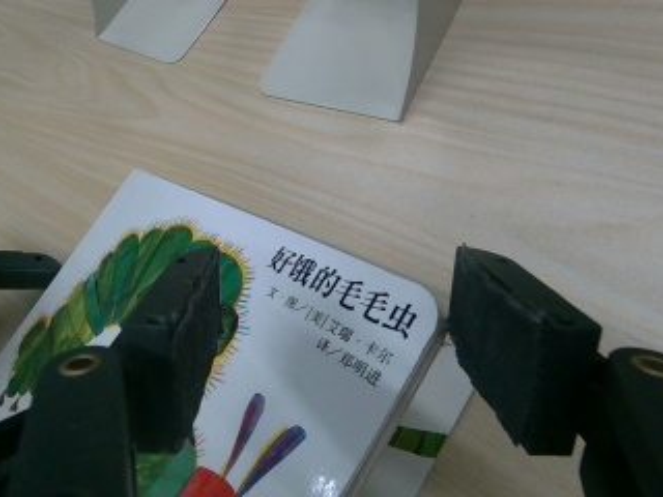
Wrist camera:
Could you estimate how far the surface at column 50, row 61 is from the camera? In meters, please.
roughly 0.308 m
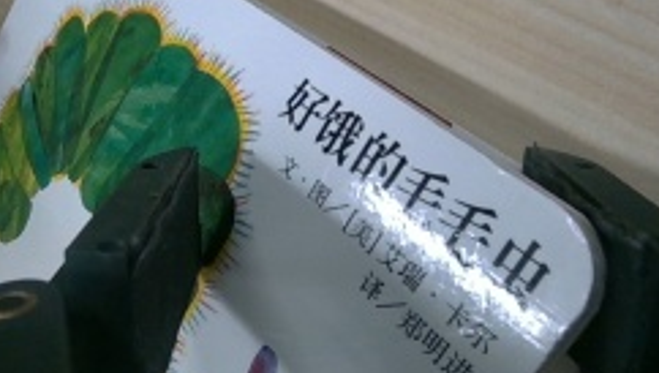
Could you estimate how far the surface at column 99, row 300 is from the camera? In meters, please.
roughly 0.070 m
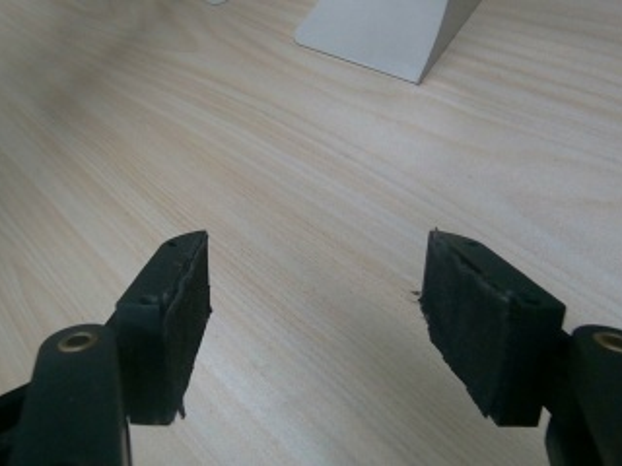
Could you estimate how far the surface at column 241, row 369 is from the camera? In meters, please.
roughly 0.177 m
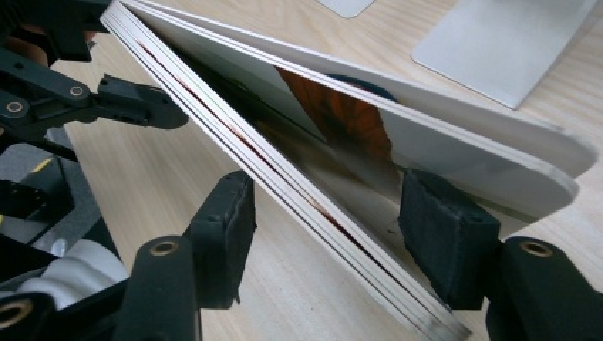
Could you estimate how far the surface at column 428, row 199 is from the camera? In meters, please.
roughly 0.083 m
